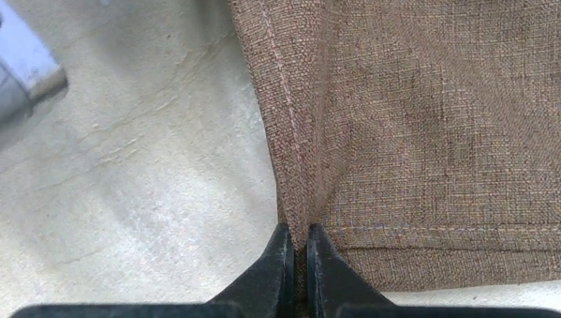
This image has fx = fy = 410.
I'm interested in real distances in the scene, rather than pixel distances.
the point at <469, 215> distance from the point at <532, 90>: 5.2 centimeters
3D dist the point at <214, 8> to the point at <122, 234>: 9.9 centimeters
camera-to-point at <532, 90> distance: 14.7 centimeters
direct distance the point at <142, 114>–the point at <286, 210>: 7.7 centimeters
